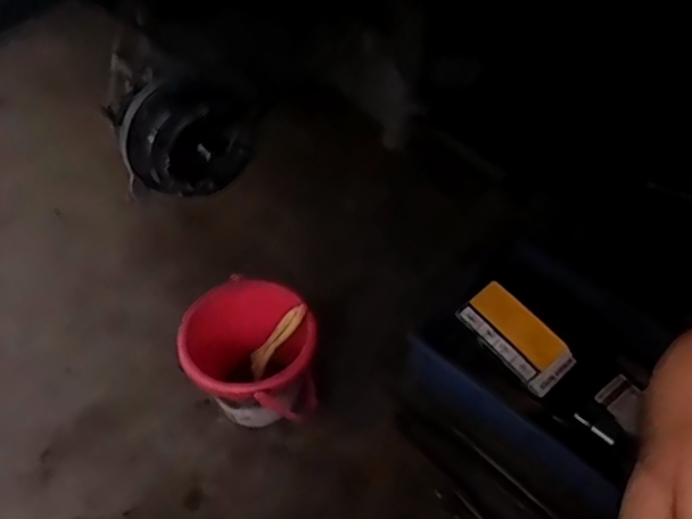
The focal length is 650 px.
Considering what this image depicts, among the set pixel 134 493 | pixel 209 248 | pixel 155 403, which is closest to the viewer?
pixel 134 493

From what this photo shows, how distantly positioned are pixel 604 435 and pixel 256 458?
1.417ft

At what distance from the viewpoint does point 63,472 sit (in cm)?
79.6

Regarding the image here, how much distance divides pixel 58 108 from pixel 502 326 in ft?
3.134

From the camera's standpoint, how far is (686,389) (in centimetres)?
38.3

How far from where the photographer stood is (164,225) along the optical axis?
1.044 m

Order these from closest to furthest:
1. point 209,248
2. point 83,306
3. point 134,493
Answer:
1. point 134,493
2. point 83,306
3. point 209,248

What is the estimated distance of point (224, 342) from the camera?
79.6 cm

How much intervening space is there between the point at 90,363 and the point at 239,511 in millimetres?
283

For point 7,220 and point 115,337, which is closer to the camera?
point 115,337

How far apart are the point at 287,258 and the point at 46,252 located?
1.193 feet

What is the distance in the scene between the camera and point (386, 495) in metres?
0.761

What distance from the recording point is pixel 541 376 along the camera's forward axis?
0.827 m

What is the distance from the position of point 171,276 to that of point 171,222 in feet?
0.315

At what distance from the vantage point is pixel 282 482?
775mm

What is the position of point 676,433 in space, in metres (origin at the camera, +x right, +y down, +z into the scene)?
(0.202, 0.106, 0.390)

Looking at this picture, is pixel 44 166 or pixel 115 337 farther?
pixel 44 166

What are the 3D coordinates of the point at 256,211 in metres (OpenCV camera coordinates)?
(-0.133, -0.072, 0.984)

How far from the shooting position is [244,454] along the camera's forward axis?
0.811m

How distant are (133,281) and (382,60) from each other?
1.610 ft

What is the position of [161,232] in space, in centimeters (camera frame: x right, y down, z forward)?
(-28.8, -4.2, 103.8)

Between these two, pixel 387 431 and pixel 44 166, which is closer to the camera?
pixel 387 431

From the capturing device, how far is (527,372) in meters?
0.834
